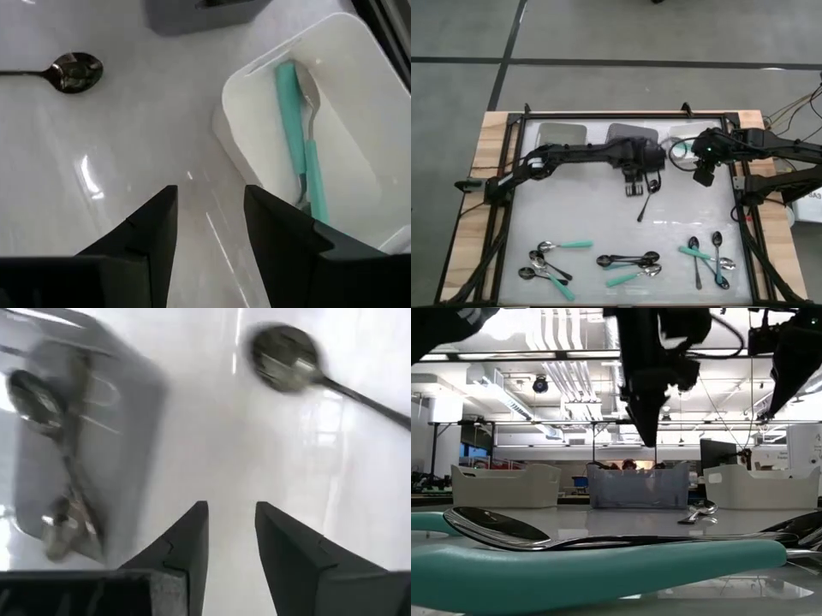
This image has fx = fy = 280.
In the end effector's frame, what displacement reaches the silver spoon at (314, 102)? 10.9 centimetres to the right, then 0.7 centimetres up, then 17.7 centimetres forward
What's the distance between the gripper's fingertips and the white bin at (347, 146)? 24.4 centimetres
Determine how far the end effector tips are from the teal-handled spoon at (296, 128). 19.6 centimetres
